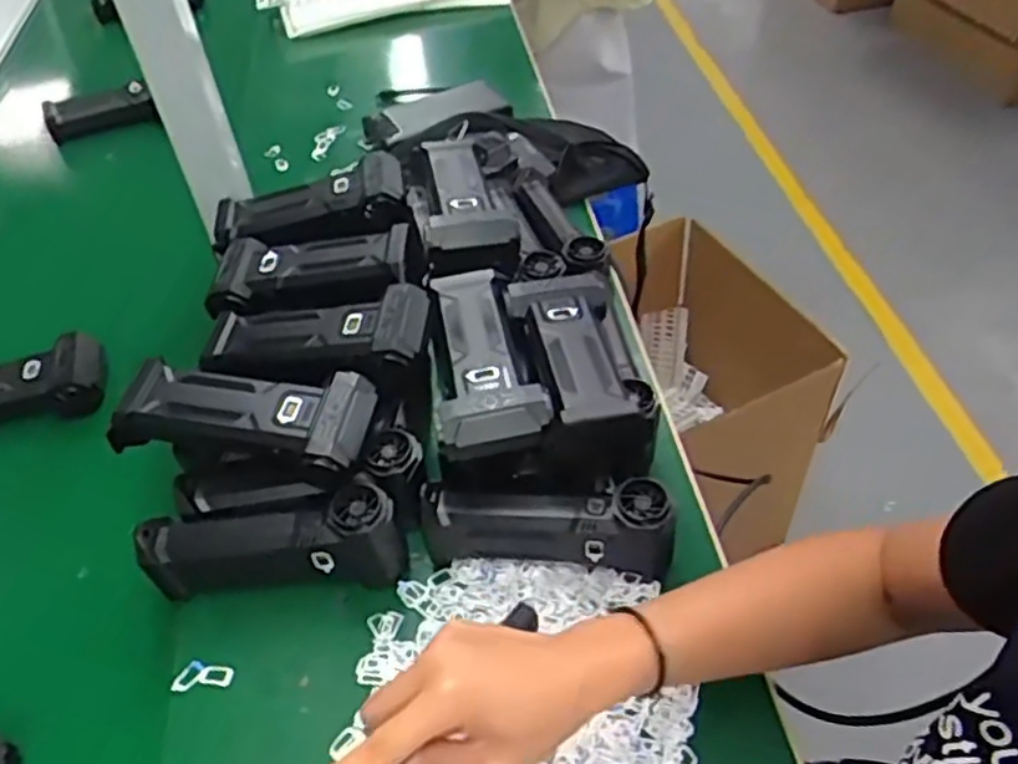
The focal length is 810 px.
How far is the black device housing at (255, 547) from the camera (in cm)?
51.1
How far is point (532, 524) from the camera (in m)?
0.49
